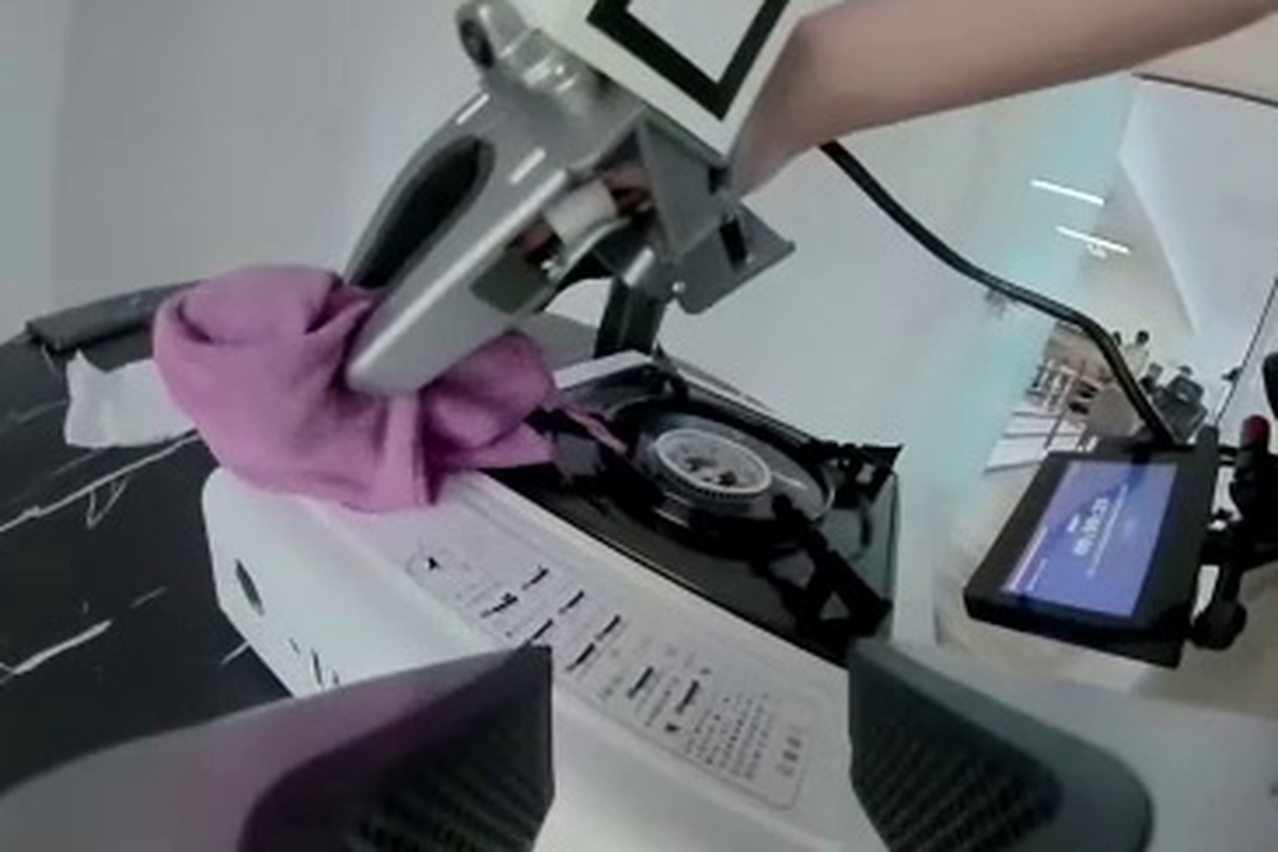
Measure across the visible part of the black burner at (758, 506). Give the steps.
Physical size ≈ 16.9 cm
Edges: (582, 423), (892, 569)
Apparent size = sqrt((892 - 582)^2 + (569 - 423)^2) = 343 px
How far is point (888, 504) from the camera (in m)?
0.307
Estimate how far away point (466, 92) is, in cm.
78.7
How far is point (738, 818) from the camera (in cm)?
10.6
